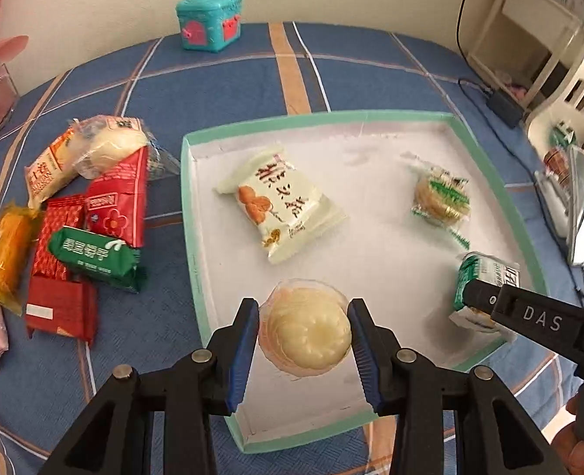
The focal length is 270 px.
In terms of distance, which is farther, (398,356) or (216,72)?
(216,72)

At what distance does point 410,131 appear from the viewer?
25.5 centimetres

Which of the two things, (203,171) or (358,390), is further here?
(203,171)

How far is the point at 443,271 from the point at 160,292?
0.221 metres

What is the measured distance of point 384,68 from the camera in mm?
314

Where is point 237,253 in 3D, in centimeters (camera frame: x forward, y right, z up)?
(18.8, -3.9, -1.1)

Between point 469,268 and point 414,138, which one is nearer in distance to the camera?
point 469,268

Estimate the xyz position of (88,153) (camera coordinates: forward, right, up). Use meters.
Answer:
(0.153, -0.156, 0.064)

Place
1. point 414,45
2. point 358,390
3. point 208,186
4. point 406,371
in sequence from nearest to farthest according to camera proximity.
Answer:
point 406,371
point 358,390
point 208,186
point 414,45

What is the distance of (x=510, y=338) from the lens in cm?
13.6

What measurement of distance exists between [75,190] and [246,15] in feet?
1.360

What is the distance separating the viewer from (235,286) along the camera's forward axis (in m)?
0.179

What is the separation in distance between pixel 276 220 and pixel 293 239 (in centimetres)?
1.7

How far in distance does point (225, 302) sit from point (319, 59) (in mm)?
320

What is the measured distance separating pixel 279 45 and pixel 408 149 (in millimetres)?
244

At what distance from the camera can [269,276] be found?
184mm

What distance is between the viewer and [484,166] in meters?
0.227

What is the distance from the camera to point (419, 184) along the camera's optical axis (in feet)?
0.704

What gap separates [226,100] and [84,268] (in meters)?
0.215

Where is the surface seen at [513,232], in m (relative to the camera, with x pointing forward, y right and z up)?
(0.204, 0.225, 0.005)

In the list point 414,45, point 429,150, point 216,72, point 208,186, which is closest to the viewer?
point 208,186

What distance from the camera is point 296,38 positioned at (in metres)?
0.332

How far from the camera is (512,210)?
202mm
